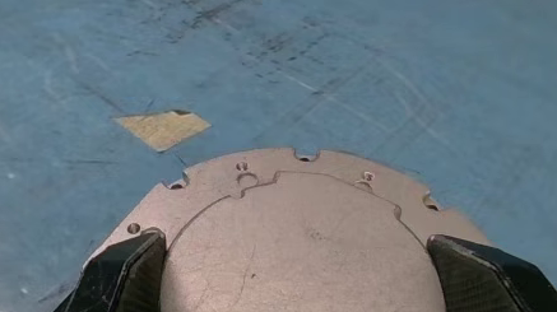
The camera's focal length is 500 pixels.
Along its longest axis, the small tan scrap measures 2.8 centimeters.
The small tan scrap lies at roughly 19.1 centimeters from the camera.
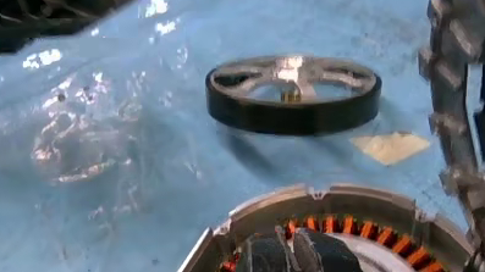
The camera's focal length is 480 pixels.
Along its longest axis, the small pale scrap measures 2.9 centimeters.
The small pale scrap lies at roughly 21.8 centimeters from the camera.
